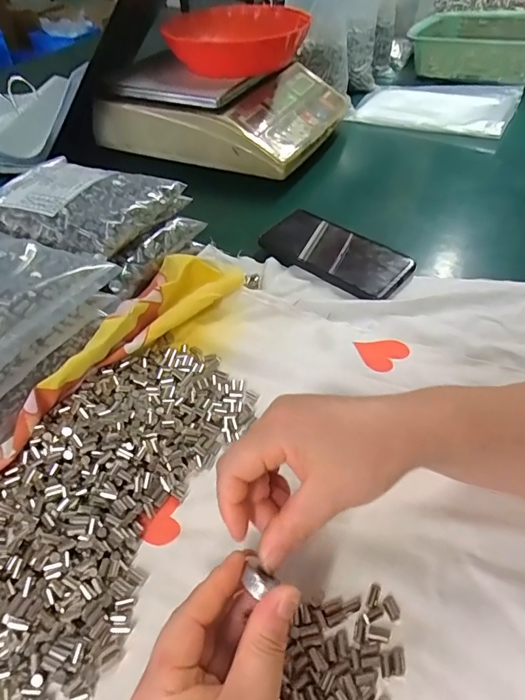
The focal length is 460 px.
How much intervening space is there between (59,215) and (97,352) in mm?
134

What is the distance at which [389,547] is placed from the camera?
11.38 inches

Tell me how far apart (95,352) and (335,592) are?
0.249 m

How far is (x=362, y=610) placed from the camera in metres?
0.266

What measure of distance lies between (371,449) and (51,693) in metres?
0.214

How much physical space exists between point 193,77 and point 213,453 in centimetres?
56.2

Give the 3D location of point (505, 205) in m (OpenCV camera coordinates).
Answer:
(0.305, -0.182, 0.576)

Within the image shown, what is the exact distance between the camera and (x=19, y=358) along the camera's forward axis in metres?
0.336

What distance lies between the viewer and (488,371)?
1.262 ft

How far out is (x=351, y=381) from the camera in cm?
38.8

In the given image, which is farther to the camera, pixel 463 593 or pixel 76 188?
pixel 76 188

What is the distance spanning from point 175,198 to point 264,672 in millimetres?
407

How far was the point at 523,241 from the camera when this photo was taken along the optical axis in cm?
53.3

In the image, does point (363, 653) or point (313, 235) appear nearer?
point (363, 653)

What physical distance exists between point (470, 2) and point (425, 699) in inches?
58.33

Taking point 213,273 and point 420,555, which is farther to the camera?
point 213,273

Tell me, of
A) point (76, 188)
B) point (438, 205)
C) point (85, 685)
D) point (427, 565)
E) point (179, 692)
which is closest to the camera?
point (179, 692)

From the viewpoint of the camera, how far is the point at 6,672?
25.0cm

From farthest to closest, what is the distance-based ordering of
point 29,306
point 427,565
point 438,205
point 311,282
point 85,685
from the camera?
point 438,205
point 311,282
point 29,306
point 427,565
point 85,685

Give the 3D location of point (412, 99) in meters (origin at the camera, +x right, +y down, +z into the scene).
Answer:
(0.259, -0.432, 0.793)

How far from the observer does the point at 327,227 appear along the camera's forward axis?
52.3 centimetres

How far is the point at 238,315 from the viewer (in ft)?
1.456

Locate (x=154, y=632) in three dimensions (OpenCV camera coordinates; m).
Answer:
(-0.063, 0.164, 0.266)
